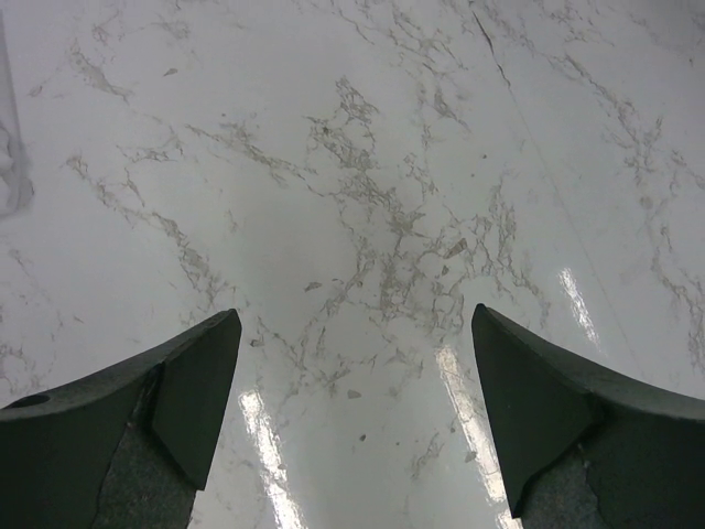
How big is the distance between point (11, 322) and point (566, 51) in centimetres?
54.6

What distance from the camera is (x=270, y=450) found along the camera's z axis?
324mm

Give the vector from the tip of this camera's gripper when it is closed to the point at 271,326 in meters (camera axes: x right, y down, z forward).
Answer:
(-0.068, 0.030, 0.193)

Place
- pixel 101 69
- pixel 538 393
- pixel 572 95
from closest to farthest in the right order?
pixel 538 393
pixel 101 69
pixel 572 95

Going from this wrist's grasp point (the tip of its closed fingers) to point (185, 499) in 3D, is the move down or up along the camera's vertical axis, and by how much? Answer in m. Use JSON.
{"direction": "down", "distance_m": 0.039}

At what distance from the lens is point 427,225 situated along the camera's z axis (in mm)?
374

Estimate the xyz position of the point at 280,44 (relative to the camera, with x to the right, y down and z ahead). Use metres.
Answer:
(-0.072, -0.203, 0.394)

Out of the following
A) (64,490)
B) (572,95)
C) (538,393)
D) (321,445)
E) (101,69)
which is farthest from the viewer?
(572,95)

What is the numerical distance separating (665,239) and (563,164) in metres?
0.12

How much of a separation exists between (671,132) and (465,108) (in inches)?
8.26

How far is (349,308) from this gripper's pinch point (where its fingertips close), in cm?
20.3

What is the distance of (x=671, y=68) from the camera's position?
43.6 centimetres

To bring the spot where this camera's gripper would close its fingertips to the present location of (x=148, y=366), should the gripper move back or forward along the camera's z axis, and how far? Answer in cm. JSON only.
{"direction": "back", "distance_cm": 5.5}

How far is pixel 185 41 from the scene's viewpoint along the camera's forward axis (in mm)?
385

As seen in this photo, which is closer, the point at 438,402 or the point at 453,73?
the point at 438,402

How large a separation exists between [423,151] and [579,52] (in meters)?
0.20

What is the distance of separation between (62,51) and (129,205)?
0.509ft

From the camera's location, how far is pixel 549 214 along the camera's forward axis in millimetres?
388

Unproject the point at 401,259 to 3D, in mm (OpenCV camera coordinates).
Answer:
(36, -5, 365)

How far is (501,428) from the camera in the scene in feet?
0.40

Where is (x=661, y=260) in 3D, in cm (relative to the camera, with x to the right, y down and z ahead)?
(27.7, -0.5, 39.1)

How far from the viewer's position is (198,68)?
38.1 centimetres

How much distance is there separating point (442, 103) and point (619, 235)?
203 mm

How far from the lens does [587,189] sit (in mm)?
397

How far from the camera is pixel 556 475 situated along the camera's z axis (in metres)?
0.09

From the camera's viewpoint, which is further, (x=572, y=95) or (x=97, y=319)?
(x=572, y=95)
